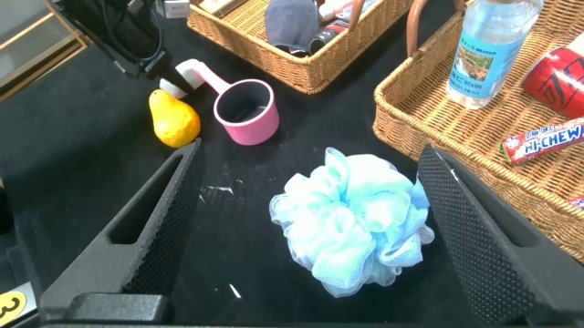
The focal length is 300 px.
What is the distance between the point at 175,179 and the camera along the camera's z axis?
10.6 cm

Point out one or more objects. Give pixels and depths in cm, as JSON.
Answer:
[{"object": "puff", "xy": [351, 219], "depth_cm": 25.7}]

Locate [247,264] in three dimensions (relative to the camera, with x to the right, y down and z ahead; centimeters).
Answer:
(-5.0, 11.6, 35.1)

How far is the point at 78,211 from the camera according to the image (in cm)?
44.9

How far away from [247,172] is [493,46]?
1.067 ft

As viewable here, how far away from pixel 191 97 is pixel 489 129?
0.47m

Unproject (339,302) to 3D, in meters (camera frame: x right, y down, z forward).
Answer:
(0.052, 0.142, 0.309)

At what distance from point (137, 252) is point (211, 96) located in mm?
480

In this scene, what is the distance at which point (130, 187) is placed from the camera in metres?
0.45

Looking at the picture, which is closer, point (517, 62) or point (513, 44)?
point (513, 44)

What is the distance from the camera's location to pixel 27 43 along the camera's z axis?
2.02 m

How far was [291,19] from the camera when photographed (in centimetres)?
48.6

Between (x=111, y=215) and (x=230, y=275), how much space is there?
21.5 centimetres

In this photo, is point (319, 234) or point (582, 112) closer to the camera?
point (319, 234)

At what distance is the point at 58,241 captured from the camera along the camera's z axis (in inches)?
16.89

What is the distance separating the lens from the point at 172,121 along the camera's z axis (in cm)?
43.2

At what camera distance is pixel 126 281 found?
69 mm

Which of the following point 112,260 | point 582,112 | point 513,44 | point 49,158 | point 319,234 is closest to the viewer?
point 112,260
